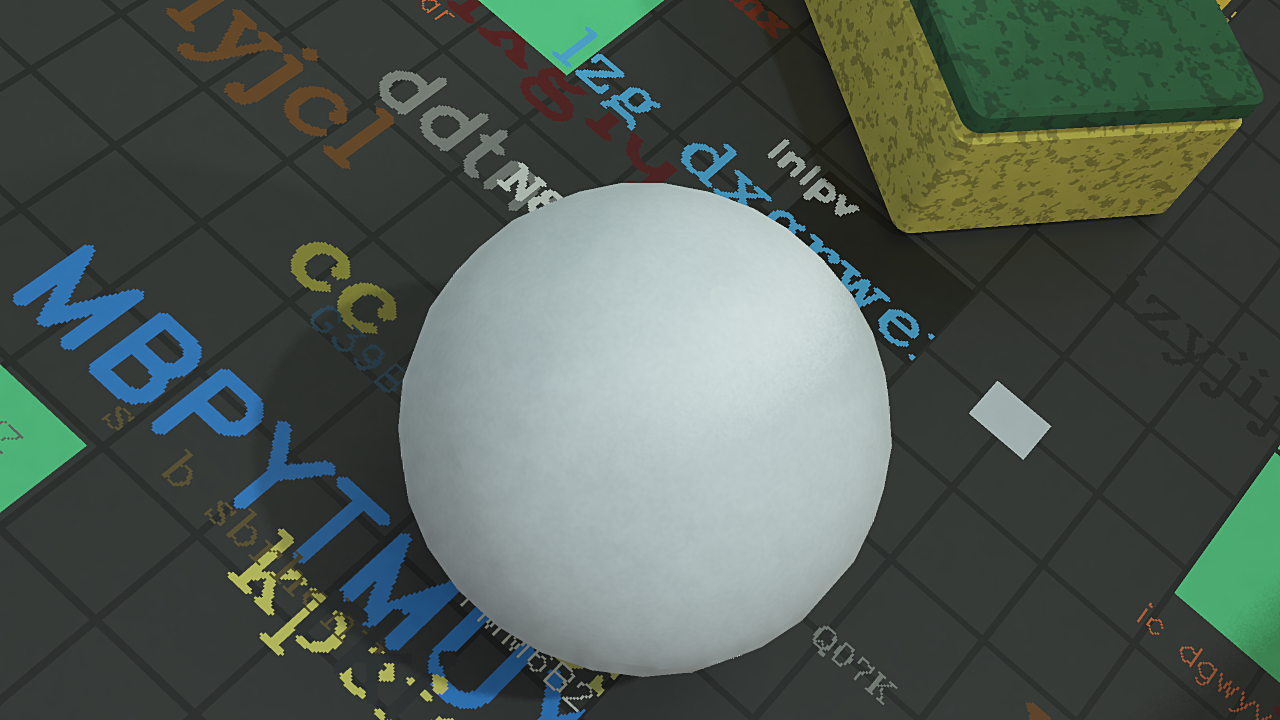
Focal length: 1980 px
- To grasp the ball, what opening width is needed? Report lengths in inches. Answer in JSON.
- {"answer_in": 2.5}
